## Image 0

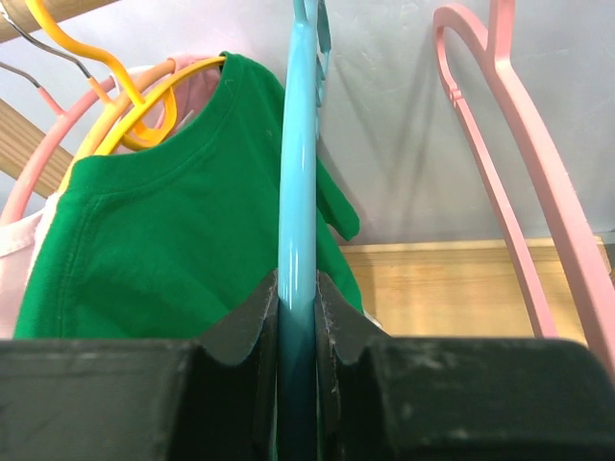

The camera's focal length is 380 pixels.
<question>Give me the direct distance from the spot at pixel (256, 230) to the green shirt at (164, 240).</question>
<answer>They're about 12.0 centimetres apart.</answer>
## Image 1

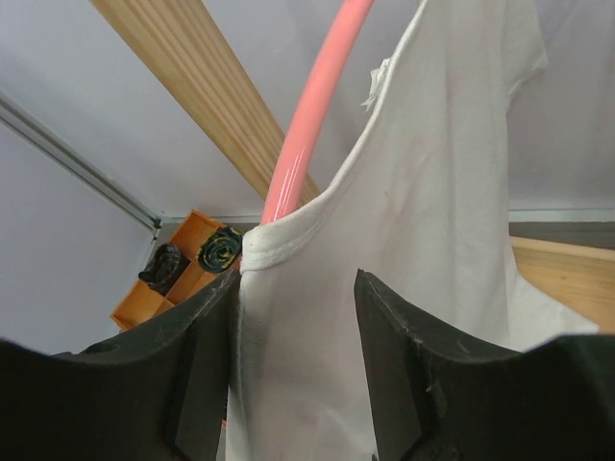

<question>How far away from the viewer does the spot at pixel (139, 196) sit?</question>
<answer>The camera is 81.1 centimetres from the spot at pixel (139, 196).</answer>
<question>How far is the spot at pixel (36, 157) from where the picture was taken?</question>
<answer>65.5 centimetres or so.</answer>
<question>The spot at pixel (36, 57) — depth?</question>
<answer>49.9 centimetres, roughly.</answer>
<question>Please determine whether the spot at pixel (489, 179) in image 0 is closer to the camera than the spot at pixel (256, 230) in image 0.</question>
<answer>yep</answer>
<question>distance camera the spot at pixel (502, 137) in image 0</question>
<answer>The camera is 46.2 centimetres from the spot at pixel (502, 137) in image 0.</answer>
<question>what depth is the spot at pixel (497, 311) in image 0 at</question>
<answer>I'd estimate 56.0 centimetres.</answer>
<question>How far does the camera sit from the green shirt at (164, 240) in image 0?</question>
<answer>Around 23.5 centimetres.</answer>
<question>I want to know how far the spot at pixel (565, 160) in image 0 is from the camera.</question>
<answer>Estimated at 47.9 centimetres.</answer>
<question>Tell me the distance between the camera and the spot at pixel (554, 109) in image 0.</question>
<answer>Around 42.1 centimetres.</answer>
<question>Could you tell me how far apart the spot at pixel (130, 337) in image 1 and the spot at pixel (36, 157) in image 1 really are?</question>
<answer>Roughly 73.3 centimetres.</answer>
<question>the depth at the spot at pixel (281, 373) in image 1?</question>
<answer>I'd say 13.6 centimetres.</answer>
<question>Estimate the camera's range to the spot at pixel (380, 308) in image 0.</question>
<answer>Looks like 62.4 centimetres.</answer>
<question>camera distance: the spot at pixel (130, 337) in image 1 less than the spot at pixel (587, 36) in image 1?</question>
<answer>yep</answer>
